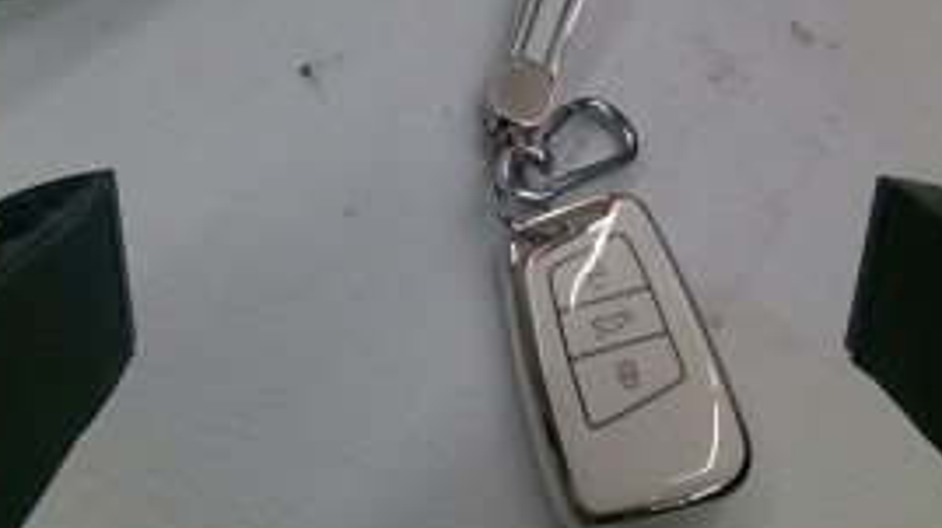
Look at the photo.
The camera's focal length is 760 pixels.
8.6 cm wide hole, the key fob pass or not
yes
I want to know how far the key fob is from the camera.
15.2 cm
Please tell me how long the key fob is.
6.6 cm
